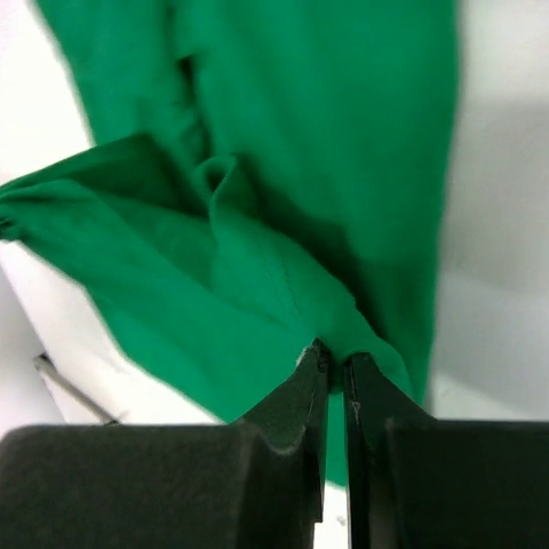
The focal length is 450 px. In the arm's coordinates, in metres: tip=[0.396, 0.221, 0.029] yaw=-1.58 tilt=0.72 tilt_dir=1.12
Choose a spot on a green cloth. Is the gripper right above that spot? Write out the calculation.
Green cloth: pixel (253, 137)
Going straight down, the gripper lands at: (378, 309)
Gap right in the image ≈ -0.058 m
Gap up in the image ≈ 0.053 m
Image right, in the arm's axes = (cos(yaw), sin(yaw)) = (cos(-1.58), sin(-1.58)) = (-0.009, -1.000)
Image up, in the arm's axes = (-sin(yaw), cos(yaw)) = (1.000, -0.009)
Move = gap right · image right + gap up · image up = -0.058 · (-0.009, -1.000) + 0.053 · (1.000, -0.009) = (0.054, 0.058) m
Goal = tip + move = (0.396, 0.221) + (0.054, 0.058) = (0.450, 0.279) m
Length of the move = √(0.054² + 0.058²) = 0.079 m
Lined up (within 0.02 m)? 0.079 ≥ 0.02, so no
